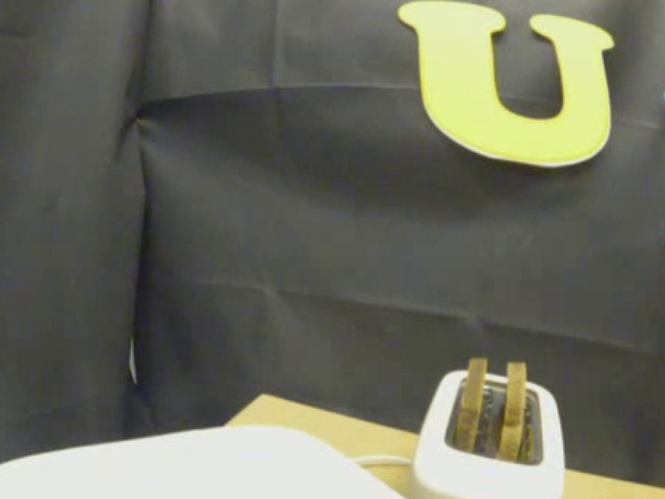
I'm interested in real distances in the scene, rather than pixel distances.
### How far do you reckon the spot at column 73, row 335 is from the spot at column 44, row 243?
8.4 inches

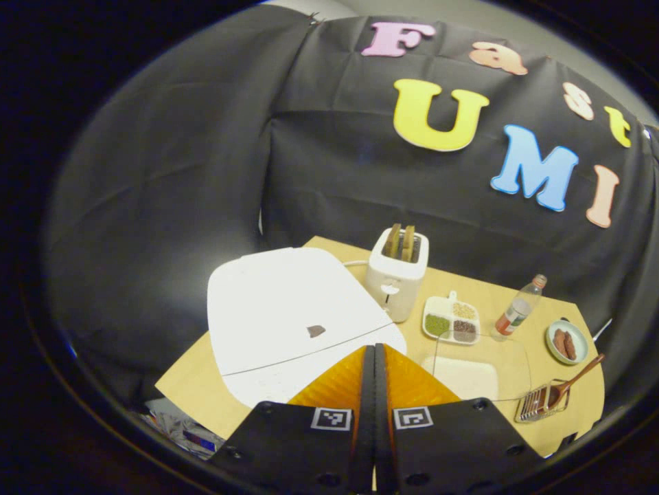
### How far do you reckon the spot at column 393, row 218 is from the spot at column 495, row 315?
22.7 inches

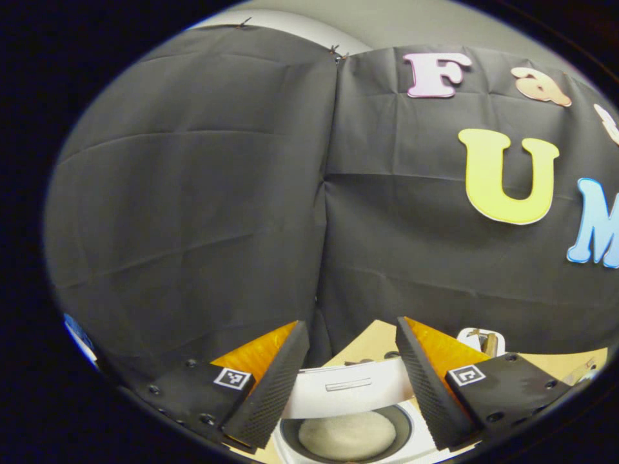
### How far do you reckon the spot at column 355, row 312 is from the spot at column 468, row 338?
23.4 inches

